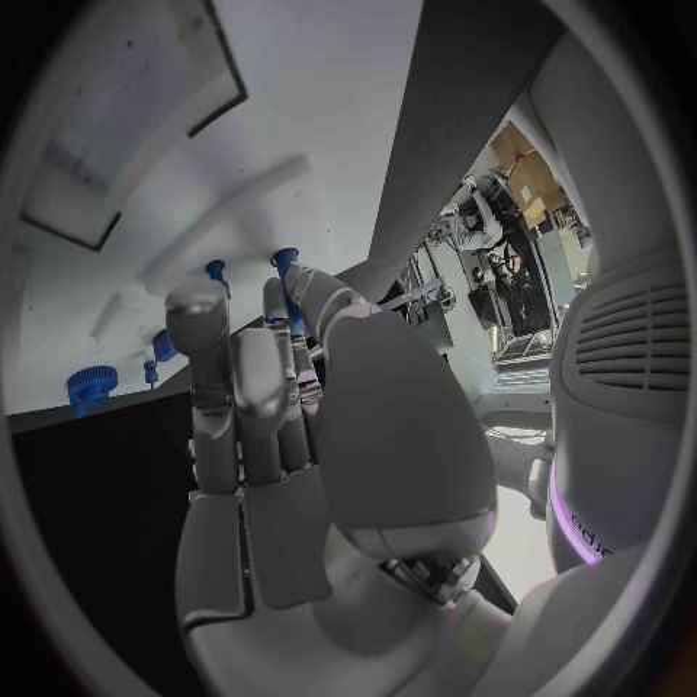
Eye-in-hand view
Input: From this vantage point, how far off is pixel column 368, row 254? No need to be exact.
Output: 24 cm
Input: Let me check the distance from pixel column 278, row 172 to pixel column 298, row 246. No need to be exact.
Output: 6 cm
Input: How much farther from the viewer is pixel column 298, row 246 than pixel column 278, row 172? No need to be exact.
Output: 6 cm
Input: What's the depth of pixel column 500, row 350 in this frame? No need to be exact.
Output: 307 cm
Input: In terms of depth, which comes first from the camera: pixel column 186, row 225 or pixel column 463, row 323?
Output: Pixel column 186, row 225
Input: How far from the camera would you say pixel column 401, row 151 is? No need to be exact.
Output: 10 cm
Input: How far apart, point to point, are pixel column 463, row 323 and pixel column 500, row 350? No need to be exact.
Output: 98 cm
